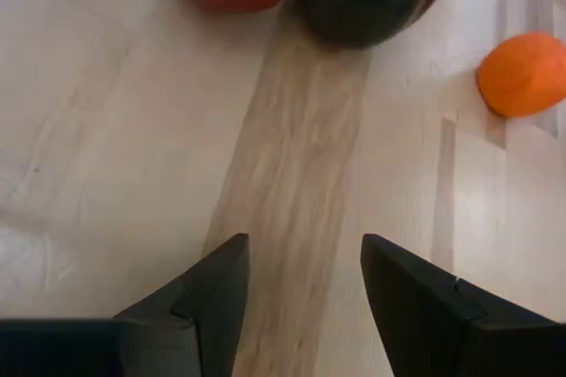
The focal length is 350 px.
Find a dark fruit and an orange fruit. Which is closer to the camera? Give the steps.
Dark fruit: pixel (362, 16), depth ≈ 13.4 cm
Orange fruit: pixel (528, 73), depth ≈ 16.3 cm
Compare the depths: 13.4 < 16.3
Closer: dark fruit
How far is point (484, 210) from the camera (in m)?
0.165
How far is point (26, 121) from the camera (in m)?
0.100
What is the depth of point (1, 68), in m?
0.100
